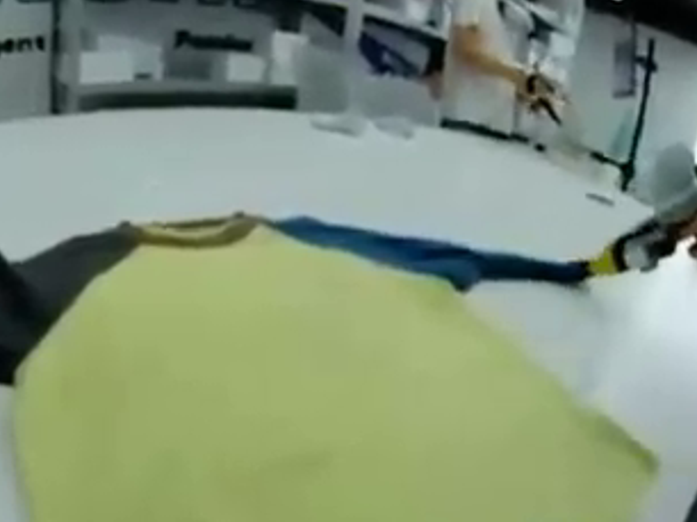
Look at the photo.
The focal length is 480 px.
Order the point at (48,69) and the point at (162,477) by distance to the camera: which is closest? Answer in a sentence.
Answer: The point at (162,477) is the nearer one.
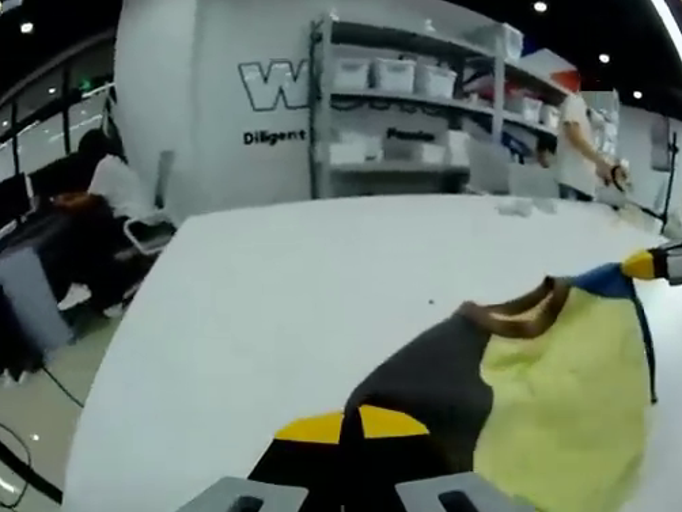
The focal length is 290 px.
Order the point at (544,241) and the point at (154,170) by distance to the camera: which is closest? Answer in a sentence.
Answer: The point at (544,241) is the nearer one.
